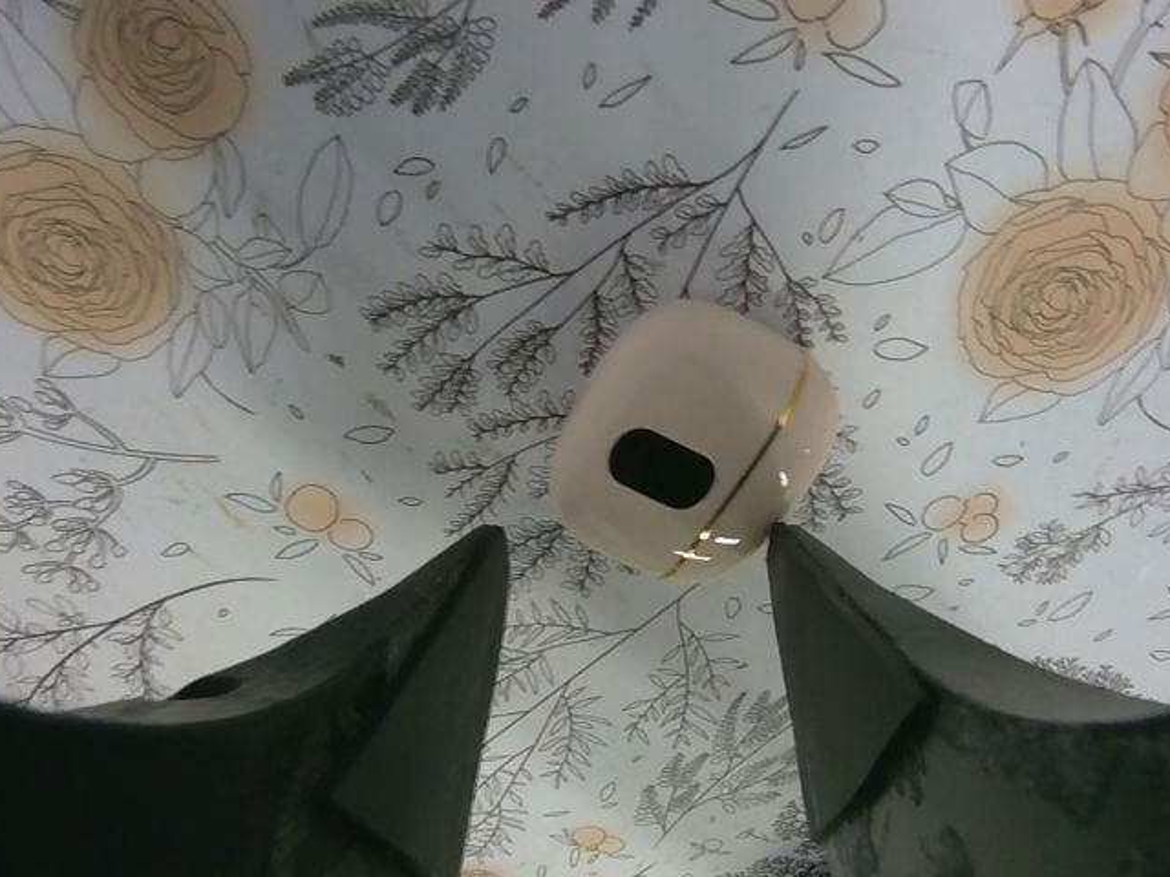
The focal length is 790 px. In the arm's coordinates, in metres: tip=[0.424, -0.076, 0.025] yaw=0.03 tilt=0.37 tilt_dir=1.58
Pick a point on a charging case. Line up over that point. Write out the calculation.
Charging case: pixel (695, 439)
Where the gripper would land: (637, 544)
Gap right in the image: about 0.011 m
Gap up in the image: about 0.024 m
Image right, in the arm's axes = (cos(yaw), sin(yaw)) = (cos(0.03), sin(0.03)) = (1.000, 0.030)
Image up, in the arm's axes = (-sin(yaw), cos(yaw)) = (-0.030, 1.000)
Move = gap right * image right + gap up * image up = 0.011 * (1.000, 0.030) + 0.024 * (-0.030, 1.000) = (0.010, 0.024) m
New position = tip + move = (0.424, -0.076) + (0.010, 0.024) = (0.434, -0.052) m
Length of the move = sqrt(0.010^2 + 0.024^2) = 0.026 m
Already lined up (within 0.02 m)? 0.026 >= 0.02, so no
